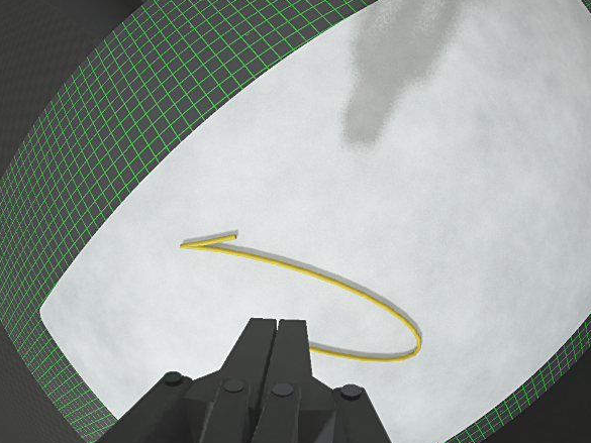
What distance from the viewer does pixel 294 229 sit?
0.187 meters

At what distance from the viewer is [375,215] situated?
0.183 meters

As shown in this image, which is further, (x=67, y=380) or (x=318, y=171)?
(x=67, y=380)

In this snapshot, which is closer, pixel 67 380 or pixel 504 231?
pixel 504 231

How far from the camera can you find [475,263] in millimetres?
180

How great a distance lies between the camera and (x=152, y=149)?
0.191 meters

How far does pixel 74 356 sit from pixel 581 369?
0.791 m

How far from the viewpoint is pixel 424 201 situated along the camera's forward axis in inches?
7.06

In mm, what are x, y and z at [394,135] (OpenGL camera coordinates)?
(63, 55, -177)

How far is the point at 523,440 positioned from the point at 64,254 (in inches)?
28.19

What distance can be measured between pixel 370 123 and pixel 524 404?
0.292m

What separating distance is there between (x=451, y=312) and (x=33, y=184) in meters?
0.372

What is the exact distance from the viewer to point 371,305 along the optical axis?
18.8 cm

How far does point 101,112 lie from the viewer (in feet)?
0.629

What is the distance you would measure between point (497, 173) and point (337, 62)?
0.440 ft

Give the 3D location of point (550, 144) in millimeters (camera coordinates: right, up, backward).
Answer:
(198, 60, -166)

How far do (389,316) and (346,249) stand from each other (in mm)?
56

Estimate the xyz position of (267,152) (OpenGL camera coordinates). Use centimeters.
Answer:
(-1.8, 4.3, -18.5)

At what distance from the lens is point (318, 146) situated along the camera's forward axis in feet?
0.596

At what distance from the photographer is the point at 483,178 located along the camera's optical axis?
6.86 inches
